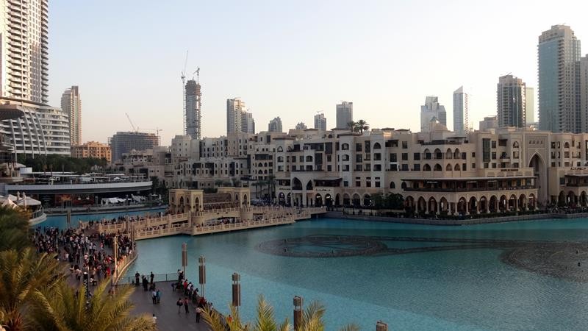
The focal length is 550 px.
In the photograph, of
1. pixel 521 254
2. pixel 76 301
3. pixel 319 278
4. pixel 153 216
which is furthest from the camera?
pixel 153 216

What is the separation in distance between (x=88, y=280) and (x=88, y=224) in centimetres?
3137

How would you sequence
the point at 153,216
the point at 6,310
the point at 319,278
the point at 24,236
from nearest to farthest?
1. the point at 6,310
2. the point at 24,236
3. the point at 319,278
4. the point at 153,216

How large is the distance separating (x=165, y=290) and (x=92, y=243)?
59.2 feet

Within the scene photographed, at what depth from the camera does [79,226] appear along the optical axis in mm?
62656

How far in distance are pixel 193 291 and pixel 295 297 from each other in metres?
11.7

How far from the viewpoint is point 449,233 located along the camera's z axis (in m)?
66.0

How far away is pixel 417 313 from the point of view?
32344 millimetres

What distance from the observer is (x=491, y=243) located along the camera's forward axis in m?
57.6

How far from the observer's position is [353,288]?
128 feet

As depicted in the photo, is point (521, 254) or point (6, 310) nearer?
point (6, 310)

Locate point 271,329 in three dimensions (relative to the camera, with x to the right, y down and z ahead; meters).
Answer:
(-0.47, 3.44, 11.65)

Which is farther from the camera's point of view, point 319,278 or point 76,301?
point 319,278

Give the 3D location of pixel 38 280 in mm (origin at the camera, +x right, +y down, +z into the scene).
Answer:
(-8486, 3822, 18375)

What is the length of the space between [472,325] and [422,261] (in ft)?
61.0

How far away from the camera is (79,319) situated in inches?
534

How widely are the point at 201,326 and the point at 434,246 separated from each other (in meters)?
35.1

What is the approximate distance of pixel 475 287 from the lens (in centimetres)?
3891

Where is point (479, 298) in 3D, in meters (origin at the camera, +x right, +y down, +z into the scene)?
(12.02, 8.59, 35.81)

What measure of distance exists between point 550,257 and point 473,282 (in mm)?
13019

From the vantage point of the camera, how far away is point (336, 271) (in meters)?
45.1

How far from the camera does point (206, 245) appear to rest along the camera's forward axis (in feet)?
193

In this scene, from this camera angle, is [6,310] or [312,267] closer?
[6,310]
